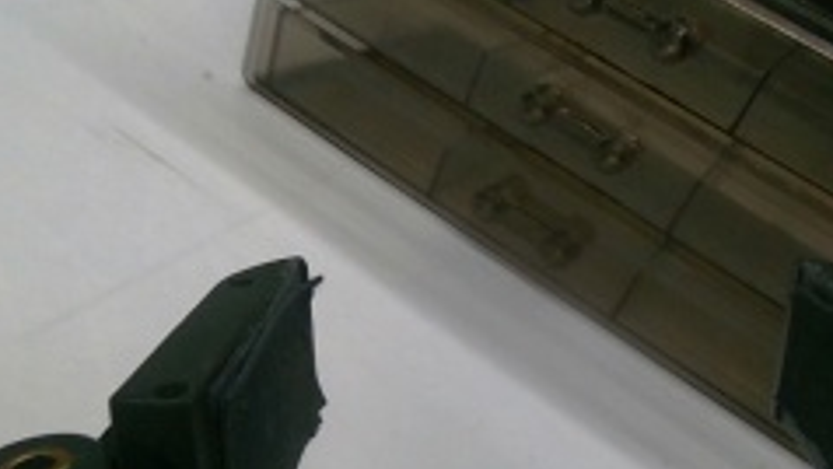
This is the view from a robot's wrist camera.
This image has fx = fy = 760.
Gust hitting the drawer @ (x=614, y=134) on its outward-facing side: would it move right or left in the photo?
left

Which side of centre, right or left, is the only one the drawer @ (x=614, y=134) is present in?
right

